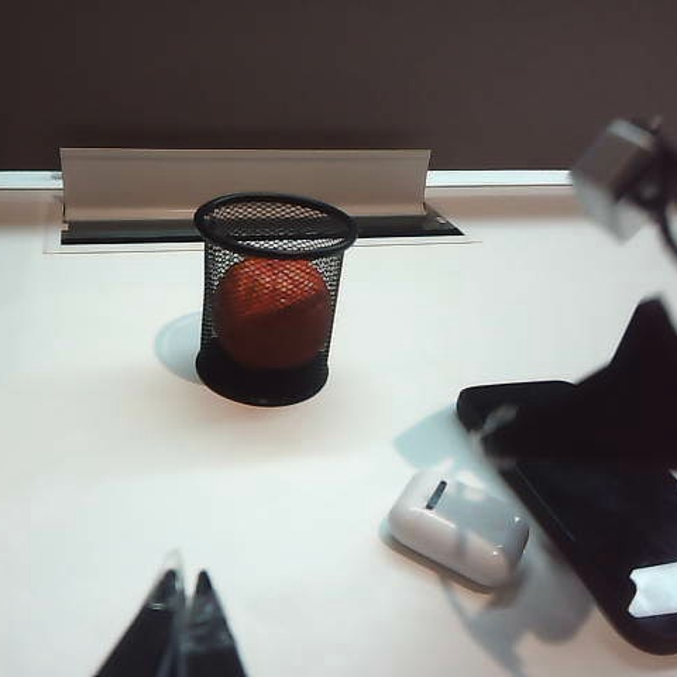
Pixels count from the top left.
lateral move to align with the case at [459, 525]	Right 3.9 in
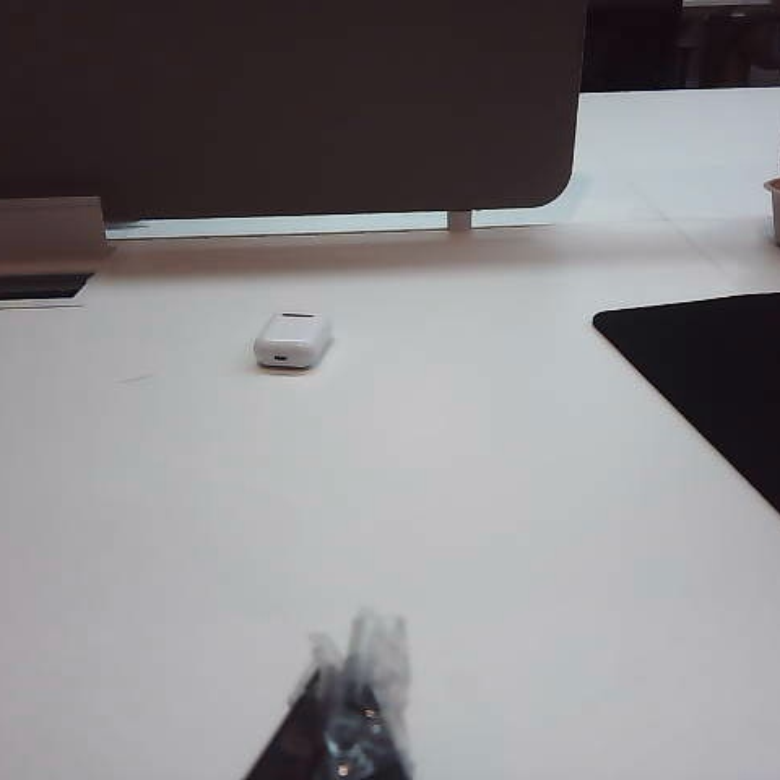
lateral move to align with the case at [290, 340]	Left 2.9 in
